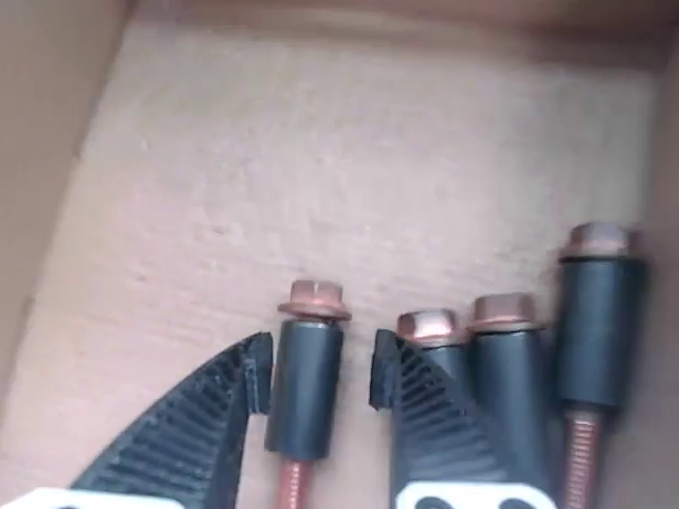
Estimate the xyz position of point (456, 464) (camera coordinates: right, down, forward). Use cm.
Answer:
(2.0, 3.5, 8.6)

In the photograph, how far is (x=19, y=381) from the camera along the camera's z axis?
17.2cm

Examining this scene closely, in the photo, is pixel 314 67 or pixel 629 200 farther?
pixel 314 67

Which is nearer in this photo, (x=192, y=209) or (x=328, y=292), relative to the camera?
(x=328, y=292)

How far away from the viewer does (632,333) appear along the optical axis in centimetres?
13.5

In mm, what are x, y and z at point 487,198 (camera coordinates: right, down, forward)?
(45, -17, 155)

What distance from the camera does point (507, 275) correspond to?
150 mm

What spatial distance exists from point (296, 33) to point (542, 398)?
14.1 centimetres

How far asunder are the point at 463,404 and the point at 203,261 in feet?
0.332

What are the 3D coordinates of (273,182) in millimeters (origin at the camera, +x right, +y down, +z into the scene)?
(-22, -24, 169)

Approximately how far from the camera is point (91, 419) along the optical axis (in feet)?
0.540

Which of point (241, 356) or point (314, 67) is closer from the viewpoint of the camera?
point (241, 356)

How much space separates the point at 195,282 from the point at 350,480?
0.079 m

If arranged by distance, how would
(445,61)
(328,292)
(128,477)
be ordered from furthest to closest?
(445,61) → (328,292) → (128,477)

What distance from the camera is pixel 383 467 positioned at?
0.146 m

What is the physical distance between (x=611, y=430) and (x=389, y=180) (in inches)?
3.60

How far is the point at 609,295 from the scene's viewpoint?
0.135 metres

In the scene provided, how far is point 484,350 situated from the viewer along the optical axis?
0.136 meters

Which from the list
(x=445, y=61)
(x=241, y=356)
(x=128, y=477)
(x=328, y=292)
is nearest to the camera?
(x=128, y=477)

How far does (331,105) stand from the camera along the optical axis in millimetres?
171

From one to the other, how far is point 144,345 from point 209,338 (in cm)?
2.3

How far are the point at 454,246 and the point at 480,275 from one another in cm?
1.2

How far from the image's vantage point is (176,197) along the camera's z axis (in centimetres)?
17.5
